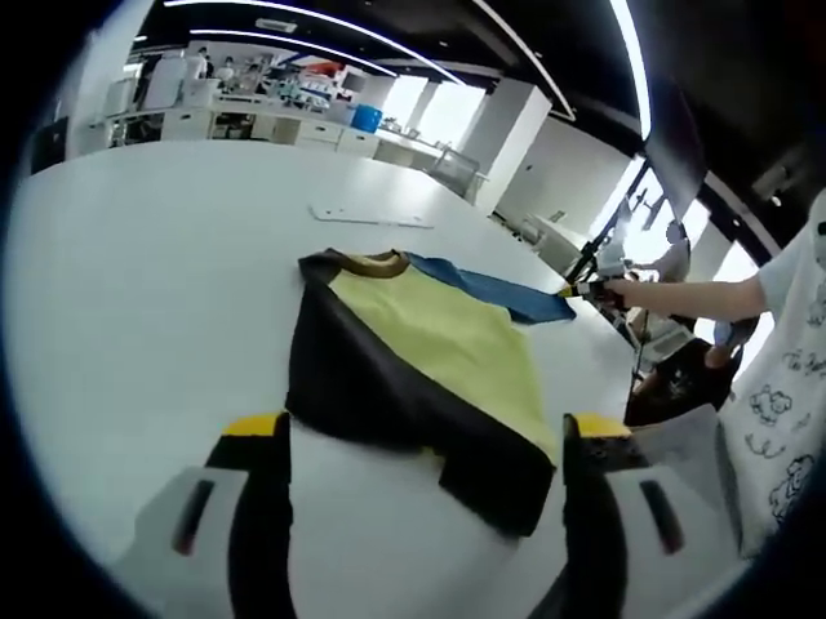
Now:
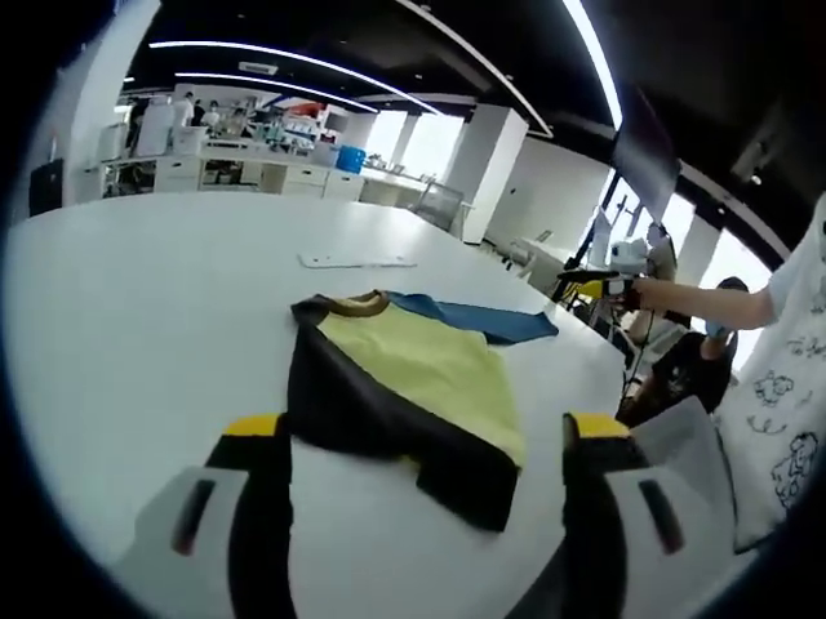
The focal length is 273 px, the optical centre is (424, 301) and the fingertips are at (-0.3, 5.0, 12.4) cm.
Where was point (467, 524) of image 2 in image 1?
[490, 527]
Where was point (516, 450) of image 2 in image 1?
[549, 445]
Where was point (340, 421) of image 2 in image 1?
[352, 402]
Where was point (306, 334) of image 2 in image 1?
[315, 293]
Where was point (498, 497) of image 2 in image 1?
[529, 499]
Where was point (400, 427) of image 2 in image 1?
[425, 414]
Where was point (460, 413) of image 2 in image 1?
[486, 397]
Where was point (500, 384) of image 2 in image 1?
[525, 367]
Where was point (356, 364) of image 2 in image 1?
[372, 332]
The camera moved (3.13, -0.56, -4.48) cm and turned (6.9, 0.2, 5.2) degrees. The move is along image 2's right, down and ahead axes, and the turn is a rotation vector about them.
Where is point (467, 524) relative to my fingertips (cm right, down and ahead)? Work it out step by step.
Same point in image 1: (490, 527)
Lens distortion: too large to triangulate
Depth by eye: about 18.1 cm
Right of the camera: about 3.8 cm
Down from the camera: about 20.0 cm
From the fingertips = (right, down, depth) - fingertips = (3.8, 20.0, 18.1) - (-0.3, 5.0, 12.4) = (4.1, 15.0, 5.7) cm
Between the fingers? no
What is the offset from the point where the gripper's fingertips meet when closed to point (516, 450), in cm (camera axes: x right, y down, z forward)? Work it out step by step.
Same point in image 1: (549, 445)
Lens distortion: too large to triangulate
Depth by eye: about 24.0 cm
Right of the camera: about 9.5 cm
Down from the camera: about 15.5 cm
From the fingertips = (right, down, depth) - fingertips = (9.5, 15.5, 24.0) - (-0.3, 5.0, 12.4) = (9.8, 10.5, 11.6) cm
Between the fingers? no
